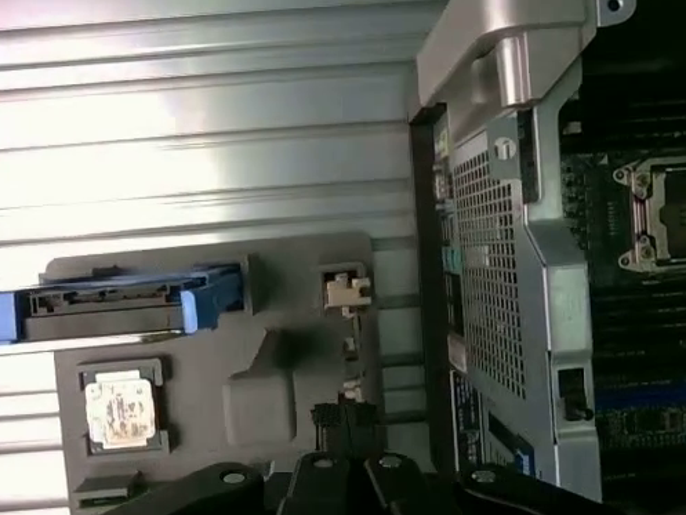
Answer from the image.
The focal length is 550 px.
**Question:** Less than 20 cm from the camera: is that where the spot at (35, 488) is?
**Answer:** No

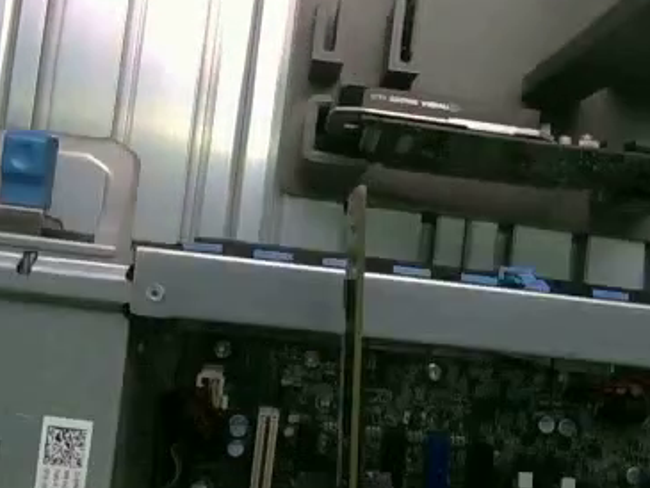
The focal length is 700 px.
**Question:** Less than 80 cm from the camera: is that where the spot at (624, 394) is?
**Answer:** Yes

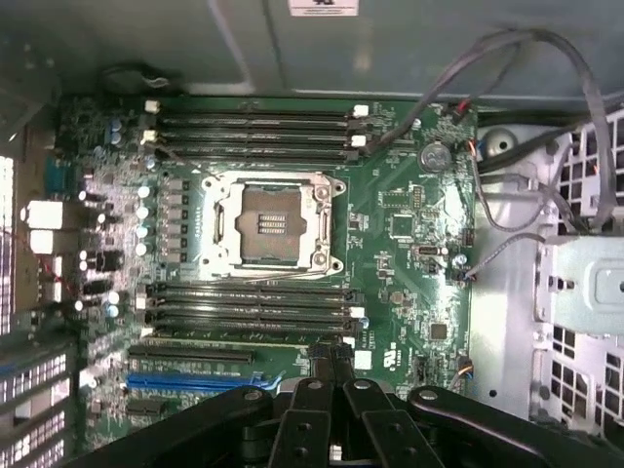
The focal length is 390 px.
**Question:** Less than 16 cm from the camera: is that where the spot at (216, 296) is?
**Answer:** No

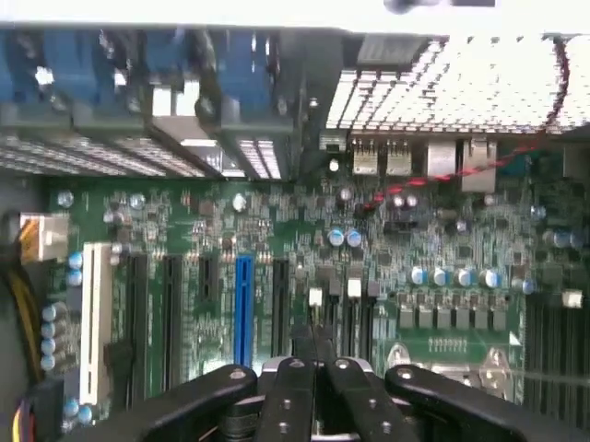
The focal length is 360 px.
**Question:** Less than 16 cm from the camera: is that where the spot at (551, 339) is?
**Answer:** No

